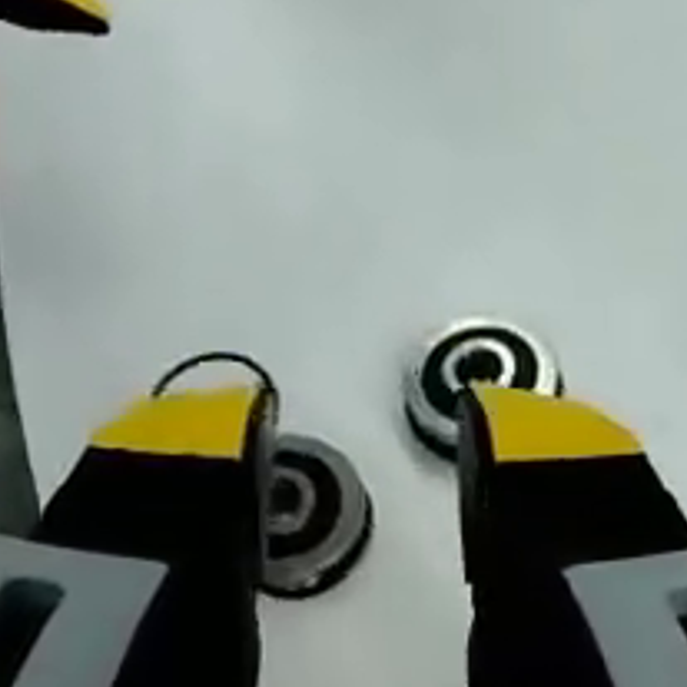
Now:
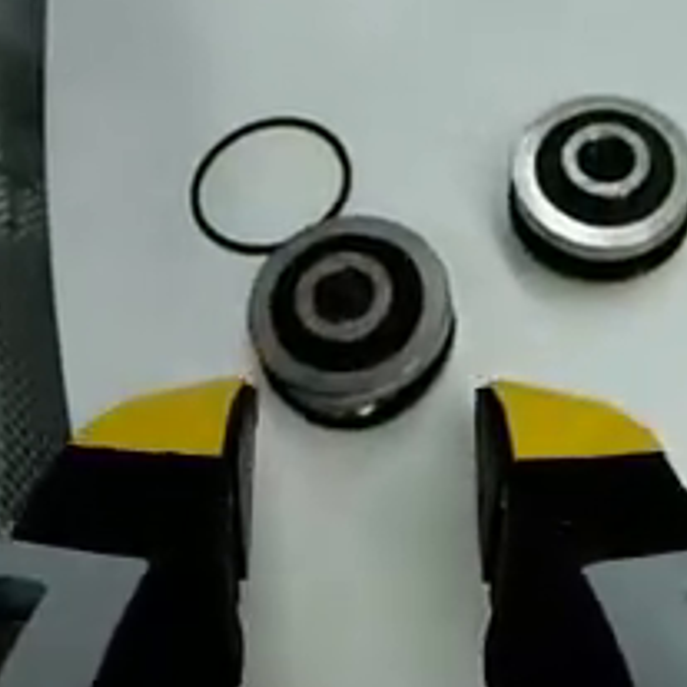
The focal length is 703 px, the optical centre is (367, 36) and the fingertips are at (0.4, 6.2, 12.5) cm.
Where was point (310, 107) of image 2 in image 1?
[238, 341]
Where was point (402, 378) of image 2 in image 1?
[331, 557]
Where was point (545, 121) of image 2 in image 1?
[431, 339]
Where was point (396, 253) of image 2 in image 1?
[316, 463]
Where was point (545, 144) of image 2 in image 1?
[429, 362]
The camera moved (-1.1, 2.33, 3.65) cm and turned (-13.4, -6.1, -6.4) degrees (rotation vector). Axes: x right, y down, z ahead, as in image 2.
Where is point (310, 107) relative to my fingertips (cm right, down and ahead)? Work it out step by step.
In image 1: (238, 341)
Lens distortion: too large to triangulate
Estimated depth ≈ 19.8 cm
Right of the camera = (x − centre x) × depth / focal length = (310 − 367) × 19.8 / 703 = -1.6 cm
Down from the camera = (y − centre y) × depth / focal length = (107 − 36) × 19.8 / 703 = 2.0 cm
Offset = (right, down, depth) − fingertips = (-1.6, 2.0, 19.8) − (0.4, 6.2, 12.5) = (-2.0, -4.2, 7.3) cm
Between the fingers? no
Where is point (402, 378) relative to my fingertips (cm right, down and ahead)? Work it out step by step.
In image 1: (331, 557)
Lens distortion: too large to triangulate
Estimated depth ≈ 12.1 cm
Right of the camera ≈ 0.7 cm
Down from the camera ≈ 6.4 cm
Offset = (right, down, depth) − fingertips = (0.7, 6.4, 12.1) − (0.4, 6.2, 12.5) = (0.3, 0.2, -0.4) cm
Between the fingers? yes
